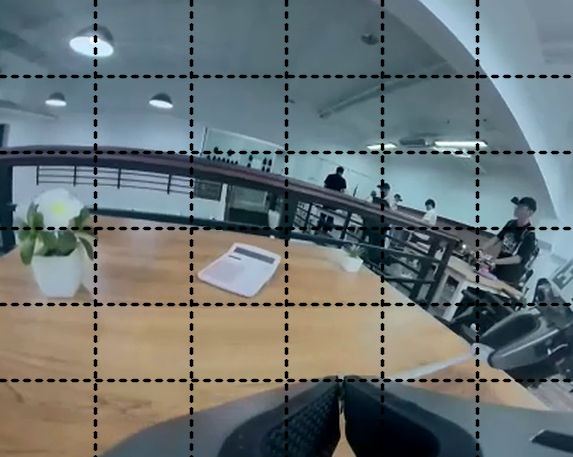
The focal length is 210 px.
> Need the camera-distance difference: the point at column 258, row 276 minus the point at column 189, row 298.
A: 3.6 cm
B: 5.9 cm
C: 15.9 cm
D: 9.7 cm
D
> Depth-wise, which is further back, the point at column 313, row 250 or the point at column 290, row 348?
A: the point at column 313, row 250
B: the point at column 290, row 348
A
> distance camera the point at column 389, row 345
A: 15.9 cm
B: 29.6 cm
B
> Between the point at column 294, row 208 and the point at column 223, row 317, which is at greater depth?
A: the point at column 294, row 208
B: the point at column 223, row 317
A
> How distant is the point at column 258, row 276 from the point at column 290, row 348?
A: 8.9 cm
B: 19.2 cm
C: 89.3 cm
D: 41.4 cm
B
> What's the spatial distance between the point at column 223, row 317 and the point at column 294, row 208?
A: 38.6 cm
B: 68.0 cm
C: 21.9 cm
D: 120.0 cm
B
